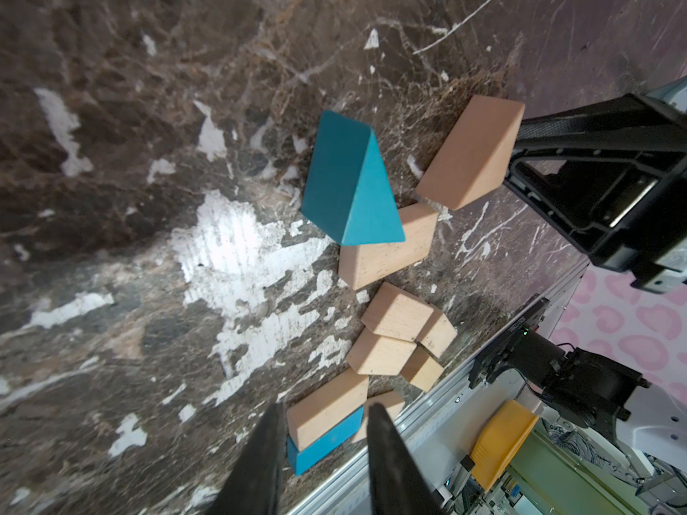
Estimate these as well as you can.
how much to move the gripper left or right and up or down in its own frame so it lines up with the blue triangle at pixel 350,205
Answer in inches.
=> 0.3 inches right, then 2.0 inches up
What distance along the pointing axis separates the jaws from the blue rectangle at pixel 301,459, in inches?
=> 2.5 inches
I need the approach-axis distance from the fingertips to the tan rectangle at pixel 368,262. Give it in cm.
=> 7.2 centimeters
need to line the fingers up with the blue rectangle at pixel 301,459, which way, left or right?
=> Left
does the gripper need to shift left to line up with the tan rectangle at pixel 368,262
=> No
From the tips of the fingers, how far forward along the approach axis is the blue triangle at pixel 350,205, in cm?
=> 4.0 centimeters
